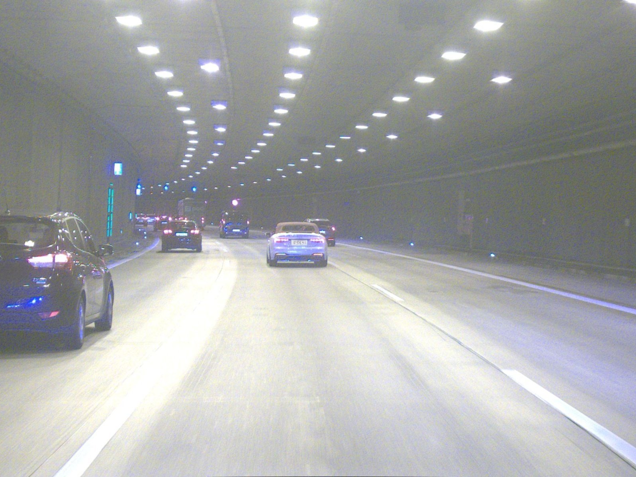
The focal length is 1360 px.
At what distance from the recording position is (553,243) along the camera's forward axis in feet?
156

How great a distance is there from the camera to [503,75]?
1233 inches

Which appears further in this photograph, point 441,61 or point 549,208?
point 549,208

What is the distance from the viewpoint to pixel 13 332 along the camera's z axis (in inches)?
538

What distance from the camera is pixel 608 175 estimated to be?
133 feet

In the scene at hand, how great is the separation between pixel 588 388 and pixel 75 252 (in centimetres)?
531

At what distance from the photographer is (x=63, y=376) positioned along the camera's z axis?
13.2 meters

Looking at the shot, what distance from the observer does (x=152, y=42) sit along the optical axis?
28.3 metres

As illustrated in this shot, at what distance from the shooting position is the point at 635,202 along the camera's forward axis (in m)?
37.5

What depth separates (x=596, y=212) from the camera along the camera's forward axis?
4183 cm

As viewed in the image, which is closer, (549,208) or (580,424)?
(580,424)

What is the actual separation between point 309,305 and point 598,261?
19.2 metres

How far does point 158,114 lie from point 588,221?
16334 mm

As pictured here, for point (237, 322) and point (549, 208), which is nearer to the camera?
point (237, 322)

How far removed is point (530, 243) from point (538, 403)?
4029cm

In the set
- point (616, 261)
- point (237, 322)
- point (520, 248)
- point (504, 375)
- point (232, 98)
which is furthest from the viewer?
point (520, 248)

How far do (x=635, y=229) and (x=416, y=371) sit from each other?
25.2m

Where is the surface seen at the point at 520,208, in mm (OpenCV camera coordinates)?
(7934, -1149, 53212)

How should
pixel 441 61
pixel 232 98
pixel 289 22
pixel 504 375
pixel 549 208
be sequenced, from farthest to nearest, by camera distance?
pixel 549 208 → pixel 232 98 → pixel 441 61 → pixel 289 22 → pixel 504 375

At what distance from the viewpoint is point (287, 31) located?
2631 centimetres

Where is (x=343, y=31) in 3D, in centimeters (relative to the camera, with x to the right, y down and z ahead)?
(48, -392, 2599)

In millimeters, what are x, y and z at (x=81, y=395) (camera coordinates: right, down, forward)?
(-2058, 1353, 11848)

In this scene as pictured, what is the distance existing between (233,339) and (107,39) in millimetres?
12974
